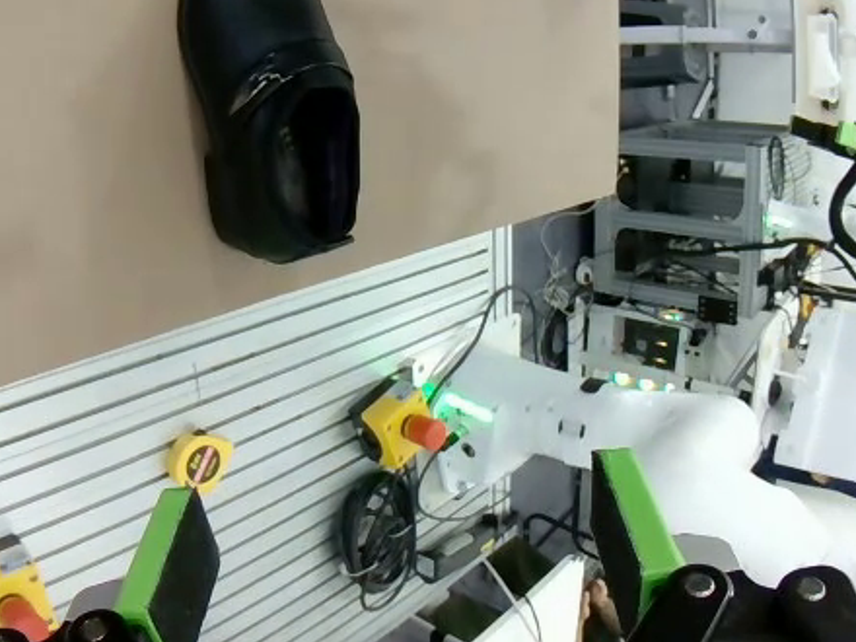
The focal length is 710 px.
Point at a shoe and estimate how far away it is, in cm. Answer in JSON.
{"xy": [263, 59], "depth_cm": 42.1}
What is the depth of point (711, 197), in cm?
261.8
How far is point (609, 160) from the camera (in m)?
0.92
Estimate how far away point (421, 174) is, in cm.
64.8
